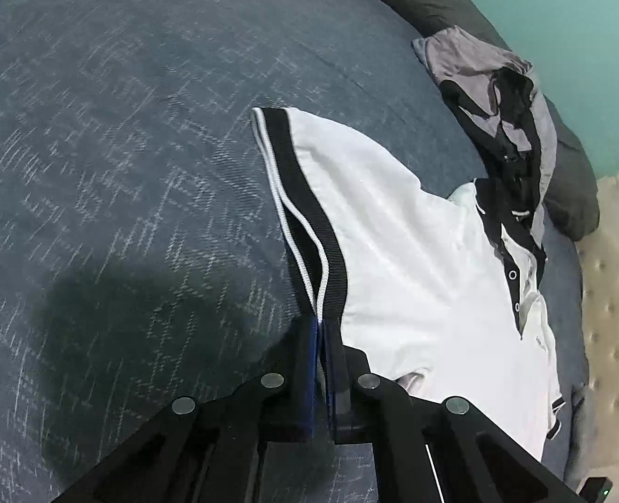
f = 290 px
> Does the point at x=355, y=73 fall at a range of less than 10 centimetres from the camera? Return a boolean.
false
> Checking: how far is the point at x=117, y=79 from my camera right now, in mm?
101 millimetres.
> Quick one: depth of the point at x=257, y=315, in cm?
Roughly 11 centimetres.
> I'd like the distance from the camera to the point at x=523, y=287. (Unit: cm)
I'd say 34 centimetres.
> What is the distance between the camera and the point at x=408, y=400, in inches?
I'd estimate 3 inches.
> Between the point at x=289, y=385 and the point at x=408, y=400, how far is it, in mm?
About 34 millimetres apart.
